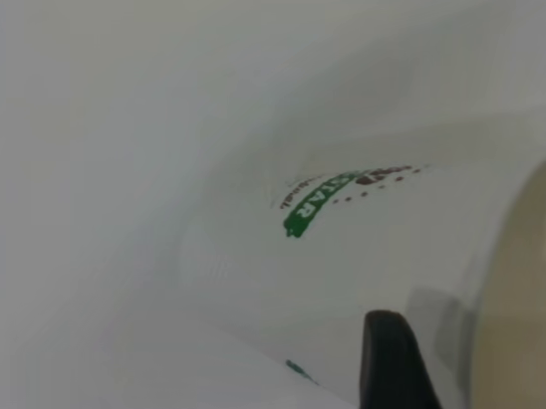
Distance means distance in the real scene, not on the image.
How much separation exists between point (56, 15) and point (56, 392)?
20.6 centimetres

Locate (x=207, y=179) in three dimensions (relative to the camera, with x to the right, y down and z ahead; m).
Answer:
(-0.029, -0.011, 0.272)

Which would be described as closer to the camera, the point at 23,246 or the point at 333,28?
the point at 333,28

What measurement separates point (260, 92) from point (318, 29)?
0.035m

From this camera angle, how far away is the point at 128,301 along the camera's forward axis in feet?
1.005

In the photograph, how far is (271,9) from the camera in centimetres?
25.1

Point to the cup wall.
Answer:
(341,259)

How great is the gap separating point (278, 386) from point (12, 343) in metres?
0.193

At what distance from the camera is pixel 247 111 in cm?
25.9

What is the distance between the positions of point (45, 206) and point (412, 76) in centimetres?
22.1

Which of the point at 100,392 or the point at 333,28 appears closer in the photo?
the point at 333,28

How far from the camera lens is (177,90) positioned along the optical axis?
28.2cm

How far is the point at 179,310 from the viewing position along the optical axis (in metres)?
0.286

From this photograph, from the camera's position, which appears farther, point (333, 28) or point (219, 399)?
point (219, 399)

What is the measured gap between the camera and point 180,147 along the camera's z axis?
28.2 cm

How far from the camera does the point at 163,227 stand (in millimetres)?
290

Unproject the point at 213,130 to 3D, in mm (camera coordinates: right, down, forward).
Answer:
(-26, -33, 270)

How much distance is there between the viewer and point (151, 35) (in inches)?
11.27
